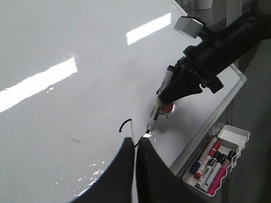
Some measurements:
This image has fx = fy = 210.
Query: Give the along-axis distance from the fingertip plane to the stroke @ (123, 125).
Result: 23.9 cm
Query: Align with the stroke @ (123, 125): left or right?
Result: left
